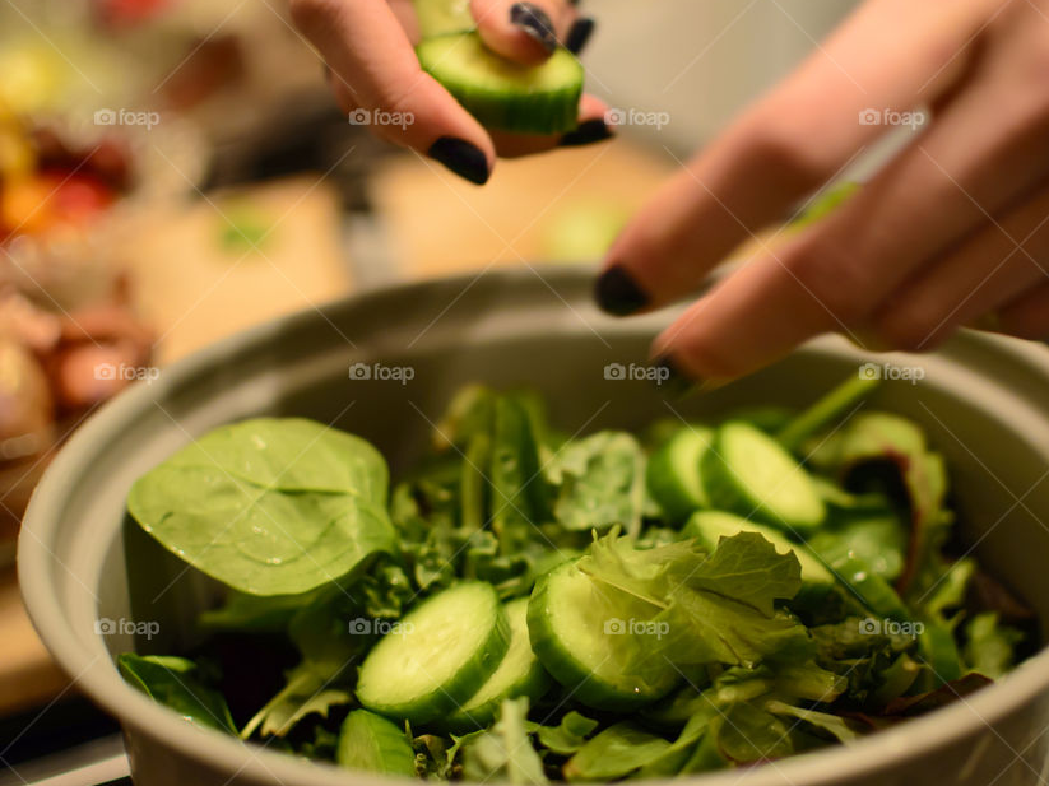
What would you say the width of the large spinach leaf is?
Answer: 4.3 centimeters.
So how long's the green cucumber slice seen at (506,84)?
Answer: 4.0 centimeters.
How big is the large spinach leaf along its longest side?
Answer: 6.3 centimeters.
Find the depth of the sliced cucumber in bowl seen at (436,655).
Answer: 30.6 centimeters.
